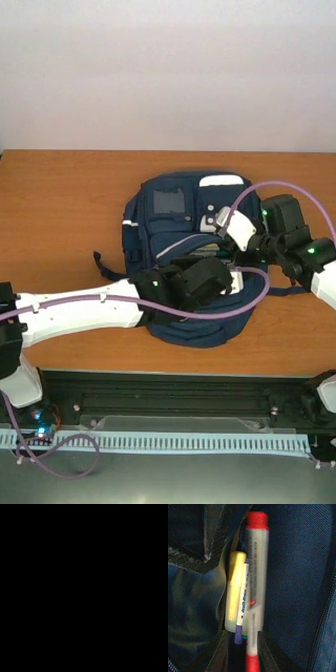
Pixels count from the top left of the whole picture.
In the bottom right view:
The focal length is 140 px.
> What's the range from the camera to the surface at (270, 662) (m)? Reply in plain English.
The surface at (270, 662) lies at roughly 0.057 m from the camera.
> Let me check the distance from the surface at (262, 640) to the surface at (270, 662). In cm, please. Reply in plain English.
The surface at (262, 640) and the surface at (270, 662) are 1.8 cm apart.
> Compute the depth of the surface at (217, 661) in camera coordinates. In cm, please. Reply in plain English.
The surface at (217, 661) appears at a camera distance of 6.3 cm.
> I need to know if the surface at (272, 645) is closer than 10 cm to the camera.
Yes
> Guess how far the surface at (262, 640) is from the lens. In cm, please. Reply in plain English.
From the viewpoint of this photo, the surface at (262, 640) is 7.5 cm away.
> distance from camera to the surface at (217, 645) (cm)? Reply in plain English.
The camera is separated from the surface at (217, 645) by 6.8 cm.
